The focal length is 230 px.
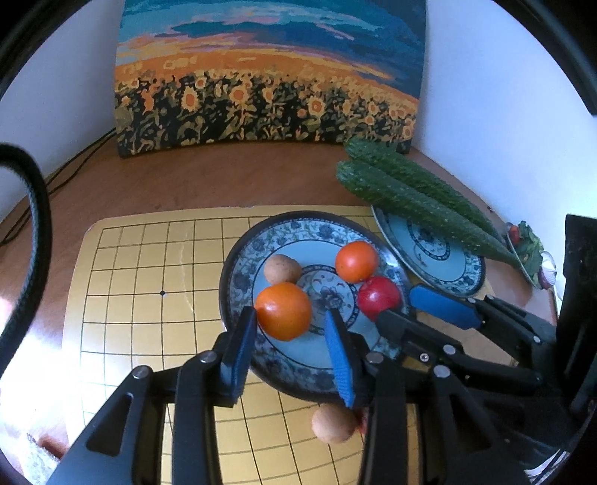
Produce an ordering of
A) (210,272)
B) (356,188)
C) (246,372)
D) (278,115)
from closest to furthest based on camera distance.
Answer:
(246,372)
(210,272)
(356,188)
(278,115)

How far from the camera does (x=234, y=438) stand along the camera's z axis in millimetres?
101

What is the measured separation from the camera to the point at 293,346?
0.139 metres

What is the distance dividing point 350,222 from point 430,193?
0.391 ft

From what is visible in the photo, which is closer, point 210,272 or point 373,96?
point 210,272

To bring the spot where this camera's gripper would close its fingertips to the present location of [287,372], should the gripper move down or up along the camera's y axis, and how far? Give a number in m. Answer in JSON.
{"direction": "down", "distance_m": 0.036}

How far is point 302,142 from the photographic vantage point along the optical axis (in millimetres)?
307

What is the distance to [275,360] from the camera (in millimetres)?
129

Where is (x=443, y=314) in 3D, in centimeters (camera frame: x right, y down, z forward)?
(10.8, 4.1, 12.9)

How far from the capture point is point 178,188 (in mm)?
209

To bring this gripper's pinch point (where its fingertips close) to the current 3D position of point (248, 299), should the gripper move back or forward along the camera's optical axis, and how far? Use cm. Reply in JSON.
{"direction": "forward", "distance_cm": 1.9}

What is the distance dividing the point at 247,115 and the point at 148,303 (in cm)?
25.0

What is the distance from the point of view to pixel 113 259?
148mm

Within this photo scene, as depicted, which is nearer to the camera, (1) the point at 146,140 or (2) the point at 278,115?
(1) the point at 146,140

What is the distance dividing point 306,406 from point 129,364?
118mm

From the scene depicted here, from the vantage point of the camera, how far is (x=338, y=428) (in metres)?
0.097

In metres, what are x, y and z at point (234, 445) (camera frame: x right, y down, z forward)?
(-0.033, 0.114, 0.098)

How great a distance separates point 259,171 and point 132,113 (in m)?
0.188

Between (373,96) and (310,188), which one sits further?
(373,96)

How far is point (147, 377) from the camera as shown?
2.39 inches

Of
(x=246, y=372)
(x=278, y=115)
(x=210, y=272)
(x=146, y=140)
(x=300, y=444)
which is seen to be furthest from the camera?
(x=278, y=115)

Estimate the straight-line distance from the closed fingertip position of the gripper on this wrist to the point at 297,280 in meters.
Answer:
0.031

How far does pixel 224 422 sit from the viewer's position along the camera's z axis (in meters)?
0.106

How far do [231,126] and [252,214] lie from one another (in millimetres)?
148

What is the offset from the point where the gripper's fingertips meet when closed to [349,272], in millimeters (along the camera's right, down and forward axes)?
(43, -22, 27)

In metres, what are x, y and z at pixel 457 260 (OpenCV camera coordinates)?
(0.202, 0.007, 0.220)
